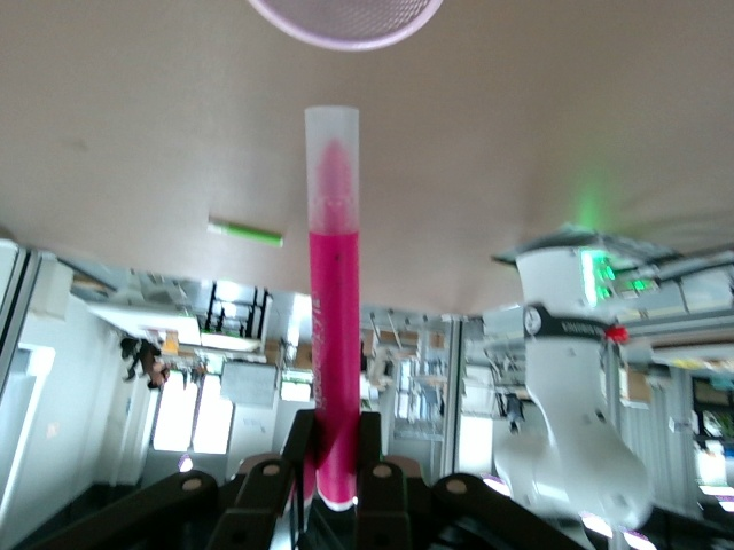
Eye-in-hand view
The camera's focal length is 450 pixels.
### How far off is the magenta pen @ [330, 309] from whoever took this picture (centimetres)?
13.7 centimeters

### Which sits further from the lens, the point at [526, 157] or the point at [180, 240]?
the point at [180, 240]

### whether the point at [388, 188] is farther from the viewer than the point at [525, 319]
no

### Which is nearest the camera out of the point at [68, 60] and the point at [551, 293]?
the point at [68, 60]

### In the actual world, the point at [68, 60] is how far from the magenta pen @ [330, 309] (centimetres)?
40.5 centimeters

